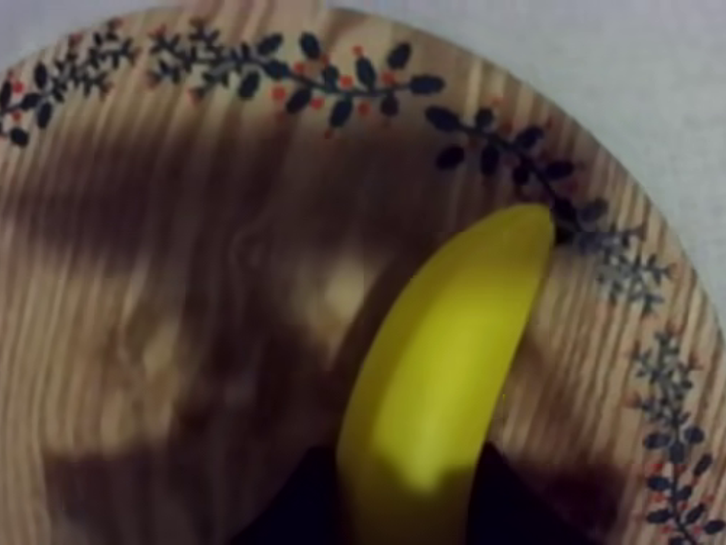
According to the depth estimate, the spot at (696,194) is 162 mm from the camera.
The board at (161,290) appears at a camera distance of 160 mm.
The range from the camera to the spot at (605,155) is 149 mm.
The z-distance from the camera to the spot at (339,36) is 152 mm.
